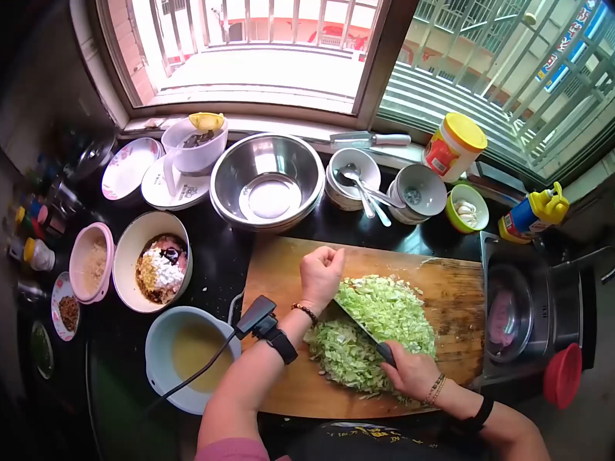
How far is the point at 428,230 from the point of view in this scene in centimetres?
53.7

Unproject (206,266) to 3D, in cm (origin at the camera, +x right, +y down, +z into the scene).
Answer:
(-22.2, 7.6, 47.9)

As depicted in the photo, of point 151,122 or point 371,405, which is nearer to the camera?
point 371,405

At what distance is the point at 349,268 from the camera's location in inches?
18.01

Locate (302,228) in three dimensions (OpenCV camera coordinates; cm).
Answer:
(-1.3, -0.5, 59.2)

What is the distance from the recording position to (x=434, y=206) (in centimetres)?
43.5

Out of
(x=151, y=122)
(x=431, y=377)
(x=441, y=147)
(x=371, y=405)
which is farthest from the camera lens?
(x=151, y=122)

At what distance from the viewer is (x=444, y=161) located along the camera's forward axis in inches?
16.75

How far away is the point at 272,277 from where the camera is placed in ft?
1.452

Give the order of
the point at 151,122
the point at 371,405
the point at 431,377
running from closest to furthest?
the point at 431,377
the point at 371,405
the point at 151,122

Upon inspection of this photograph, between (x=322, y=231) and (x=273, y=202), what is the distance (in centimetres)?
14.5

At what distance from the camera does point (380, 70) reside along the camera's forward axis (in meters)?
0.355

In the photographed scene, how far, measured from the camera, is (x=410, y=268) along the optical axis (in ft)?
1.514

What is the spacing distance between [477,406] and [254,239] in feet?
1.654

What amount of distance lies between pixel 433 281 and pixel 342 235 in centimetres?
25.2

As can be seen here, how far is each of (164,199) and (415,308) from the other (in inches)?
22.09

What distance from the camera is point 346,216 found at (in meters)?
0.586

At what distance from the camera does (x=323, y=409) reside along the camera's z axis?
34.5cm

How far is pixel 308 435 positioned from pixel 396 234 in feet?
1.666

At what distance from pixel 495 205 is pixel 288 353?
30.42 inches

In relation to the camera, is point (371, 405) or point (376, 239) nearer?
point (371, 405)

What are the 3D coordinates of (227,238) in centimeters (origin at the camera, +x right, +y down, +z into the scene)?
(-17.4, 1.6, 49.2)
